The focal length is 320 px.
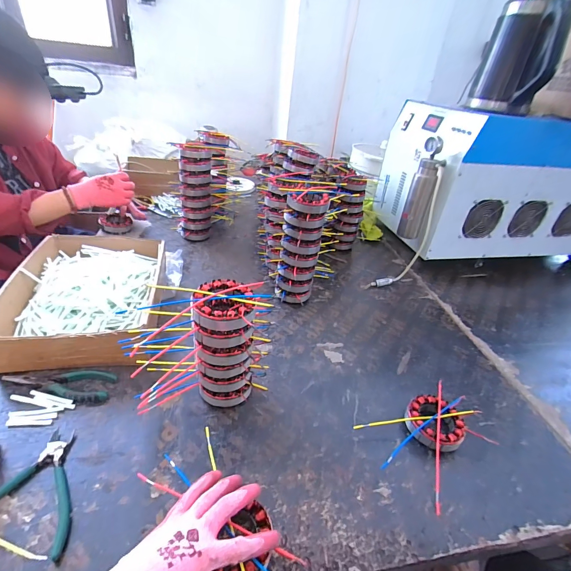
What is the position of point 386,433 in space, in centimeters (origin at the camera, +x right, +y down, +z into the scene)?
(16.2, 23.7, 51.4)

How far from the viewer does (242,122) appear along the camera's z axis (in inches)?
72.05

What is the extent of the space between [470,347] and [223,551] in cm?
61.6

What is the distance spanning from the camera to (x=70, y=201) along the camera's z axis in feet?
2.579

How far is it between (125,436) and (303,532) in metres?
0.270

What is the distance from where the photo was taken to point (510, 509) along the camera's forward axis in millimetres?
430

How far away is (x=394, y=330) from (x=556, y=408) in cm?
30.7

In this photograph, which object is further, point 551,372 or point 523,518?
point 551,372

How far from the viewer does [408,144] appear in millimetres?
985

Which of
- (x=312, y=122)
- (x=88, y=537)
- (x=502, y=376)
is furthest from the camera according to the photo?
(x=312, y=122)

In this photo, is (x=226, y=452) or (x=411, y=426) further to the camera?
(x=411, y=426)

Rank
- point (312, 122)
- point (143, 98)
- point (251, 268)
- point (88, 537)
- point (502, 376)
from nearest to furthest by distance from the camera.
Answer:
1. point (88, 537)
2. point (502, 376)
3. point (251, 268)
4. point (312, 122)
5. point (143, 98)

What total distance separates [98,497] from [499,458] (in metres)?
0.563

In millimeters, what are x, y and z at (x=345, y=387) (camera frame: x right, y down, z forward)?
(106, 183, 574)

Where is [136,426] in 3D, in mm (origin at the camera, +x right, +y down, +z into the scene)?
(-217, 206, 468)

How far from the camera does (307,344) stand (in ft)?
2.162

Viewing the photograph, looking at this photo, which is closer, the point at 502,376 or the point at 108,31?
the point at 502,376

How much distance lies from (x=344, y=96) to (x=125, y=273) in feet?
4.420

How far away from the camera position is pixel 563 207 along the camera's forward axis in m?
0.927

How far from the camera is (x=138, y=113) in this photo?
172.2cm

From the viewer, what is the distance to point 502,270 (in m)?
1.017

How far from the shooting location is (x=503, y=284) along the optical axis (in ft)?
3.075

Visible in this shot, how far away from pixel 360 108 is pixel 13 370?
1623 millimetres
